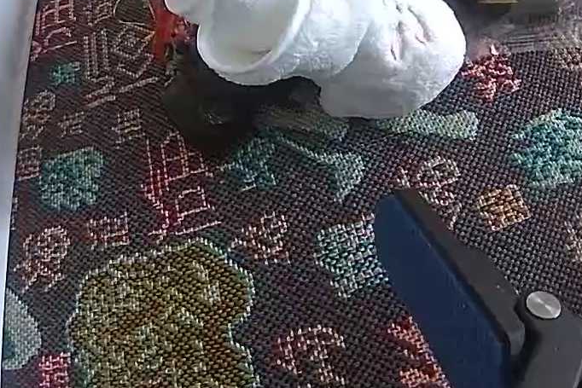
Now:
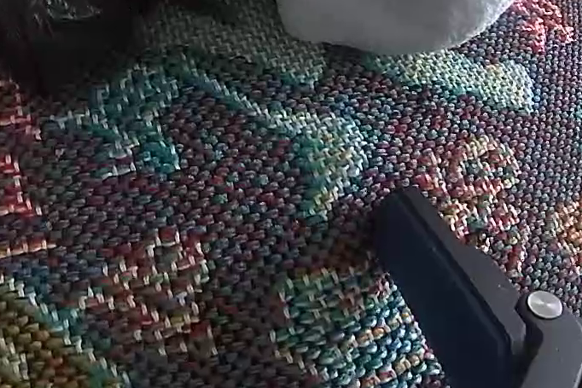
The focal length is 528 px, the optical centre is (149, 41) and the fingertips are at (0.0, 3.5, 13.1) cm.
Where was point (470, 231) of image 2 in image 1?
[426, 208]
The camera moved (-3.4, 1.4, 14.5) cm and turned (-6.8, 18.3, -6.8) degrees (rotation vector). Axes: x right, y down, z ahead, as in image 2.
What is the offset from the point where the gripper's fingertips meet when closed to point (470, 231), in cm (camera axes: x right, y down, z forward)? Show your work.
In image 1: (426, 208)
Lens distortion: large, but it has little effect on this depth
Without the rotation = (426, 208) rotated by (6.8, -18.3, 6.8) degrees = (217, 147)
Shift in x = 217 - 470 = -253 px
Pixels from centre = 217 - 149 = 68 px
Depth = (focal length * move right - pixels from centre * move ahead) / shift = (528 * (-3.4) - 68 * 14.5) / (-253) = (-1795.2 - 986) / (-253) = -2781.2 / (-253) = 11.0 cm
Right of the camera ~ 8.2 cm
Down from the camera ~ 4.9 cm
Offset = (right, down, depth) - fingertips = (8.2, 4.9, 11.0) - (0.0, 3.5, 13.1) = (8.2, 1.4, -2.1) cm
Between the fingers? no
